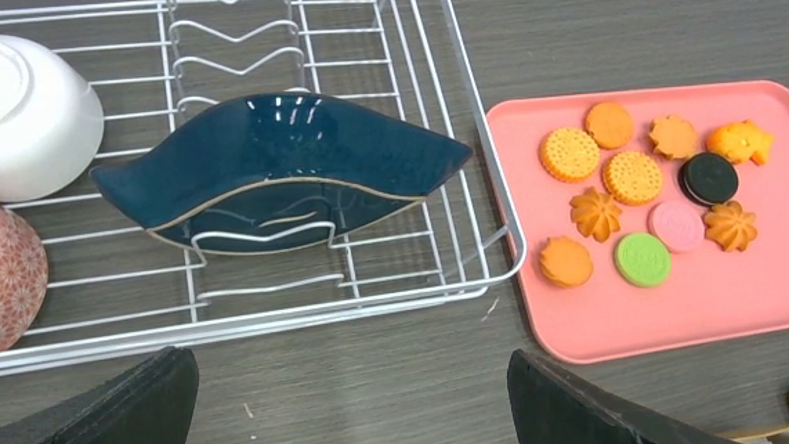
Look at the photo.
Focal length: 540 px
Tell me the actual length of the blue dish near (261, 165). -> Around 18.7 cm
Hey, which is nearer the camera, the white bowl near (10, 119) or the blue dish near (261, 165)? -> The blue dish
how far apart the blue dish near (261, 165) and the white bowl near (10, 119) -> Around 17.3 cm
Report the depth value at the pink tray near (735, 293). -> Around 42.6 cm
